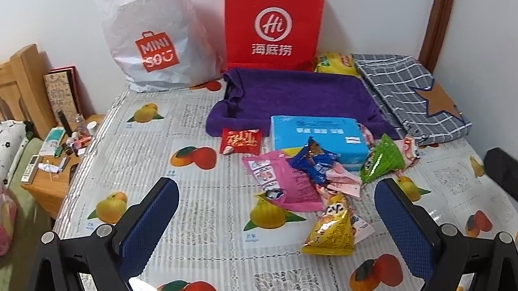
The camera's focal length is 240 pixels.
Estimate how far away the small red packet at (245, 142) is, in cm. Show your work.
True size: about 7.2 cm
Endpoints: (221, 141), (262, 143)
Size in pixels = sqrt((262 - 221)^2 + (143 - 141)^2) = 41 px
Distance = focal length * true size / size in pixels = 240 * 7.2 / 41 = 42.1 cm
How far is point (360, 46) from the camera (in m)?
0.71
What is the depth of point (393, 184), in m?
0.10
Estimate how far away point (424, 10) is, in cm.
65.3
